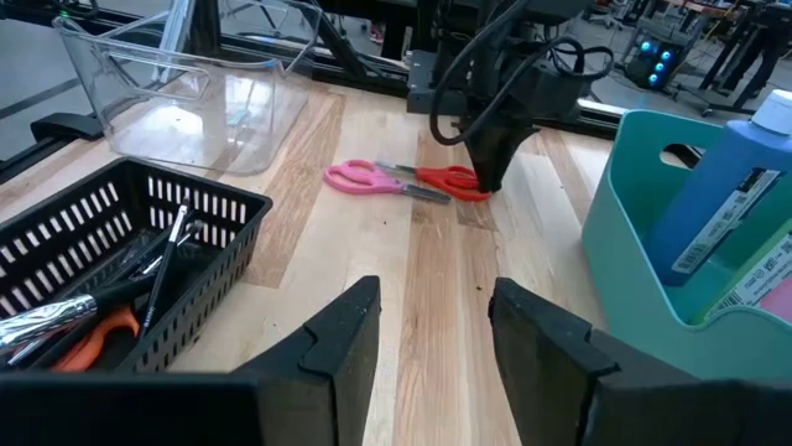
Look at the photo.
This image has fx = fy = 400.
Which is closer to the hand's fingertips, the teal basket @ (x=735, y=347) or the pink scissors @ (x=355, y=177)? The teal basket.
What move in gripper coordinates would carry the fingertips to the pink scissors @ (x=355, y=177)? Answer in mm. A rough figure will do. Left by 52 millimeters / down by 40 millimeters / forward by 292 millimeters.
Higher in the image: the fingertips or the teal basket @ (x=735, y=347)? The fingertips.
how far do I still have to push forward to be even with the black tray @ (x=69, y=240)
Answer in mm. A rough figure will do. About 124 millimeters.
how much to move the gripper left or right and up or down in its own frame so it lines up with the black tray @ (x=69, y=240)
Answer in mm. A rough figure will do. Left by 208 millimeters / down by 38 millimeters.
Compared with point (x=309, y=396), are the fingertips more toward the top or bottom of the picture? Top.
